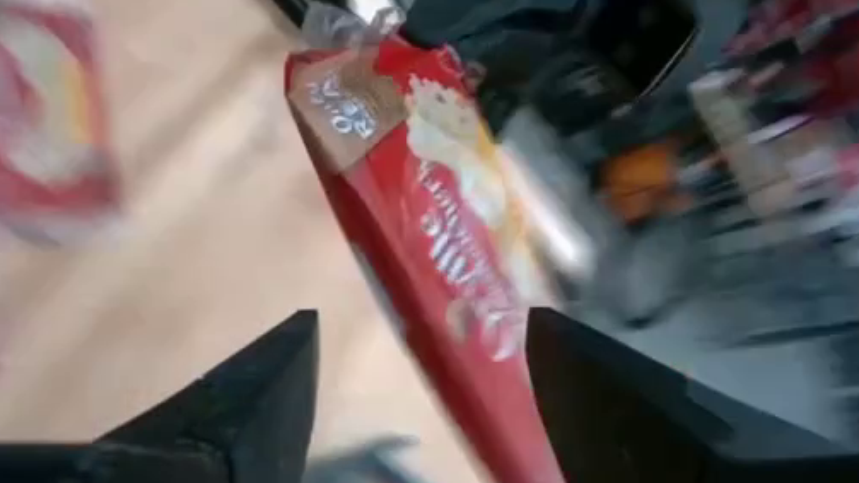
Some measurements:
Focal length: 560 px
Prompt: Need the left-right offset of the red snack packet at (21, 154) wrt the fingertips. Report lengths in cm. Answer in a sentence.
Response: The off-center distance of the red snack packet at (21, 154) from the gripper centerline is 23.6 cm to the left.

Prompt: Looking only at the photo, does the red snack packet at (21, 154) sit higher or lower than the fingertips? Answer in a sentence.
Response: The red snack packet at (21, 154) is higher in the photo.

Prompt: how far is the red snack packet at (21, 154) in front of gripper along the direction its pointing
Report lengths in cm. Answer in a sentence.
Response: Along the gripper's pointing direction, the red snack packet at (21, 154) lies ahead of the fingertips by 25.8 cm.

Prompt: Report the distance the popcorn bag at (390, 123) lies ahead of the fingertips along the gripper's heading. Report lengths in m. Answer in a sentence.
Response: In the gripper's forward direction, the gap from the tips to the popcorn bag at (390, 123) measures 0.059 m.

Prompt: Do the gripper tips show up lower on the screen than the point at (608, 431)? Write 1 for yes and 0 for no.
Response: 0.

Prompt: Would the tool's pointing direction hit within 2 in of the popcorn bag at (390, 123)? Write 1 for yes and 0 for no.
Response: 1

